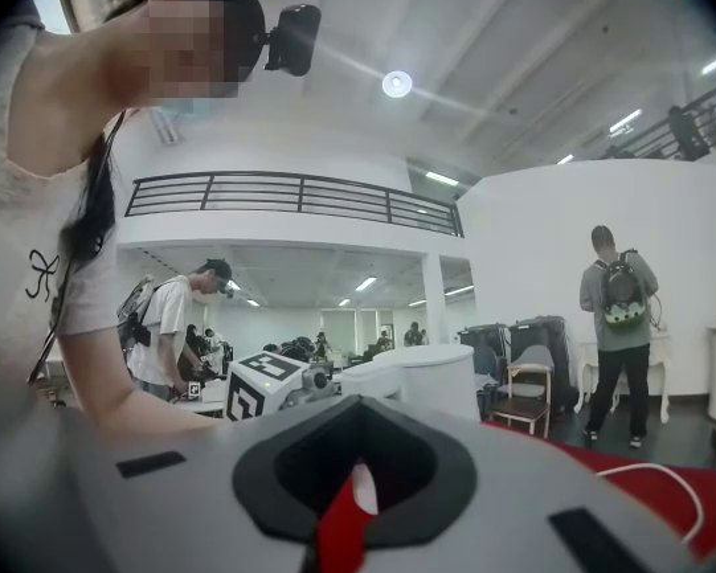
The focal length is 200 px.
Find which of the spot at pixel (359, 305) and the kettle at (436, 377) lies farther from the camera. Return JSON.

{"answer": "spot at pixel (359, 305)"}

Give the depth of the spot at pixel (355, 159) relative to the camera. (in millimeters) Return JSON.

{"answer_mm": 3341}

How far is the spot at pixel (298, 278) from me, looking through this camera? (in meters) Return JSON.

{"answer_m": 4.179}

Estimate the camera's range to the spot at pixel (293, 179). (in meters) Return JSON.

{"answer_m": 2.950}

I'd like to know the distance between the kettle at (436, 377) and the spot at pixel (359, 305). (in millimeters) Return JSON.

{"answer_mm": 5115}

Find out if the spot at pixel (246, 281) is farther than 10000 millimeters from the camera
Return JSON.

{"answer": false}

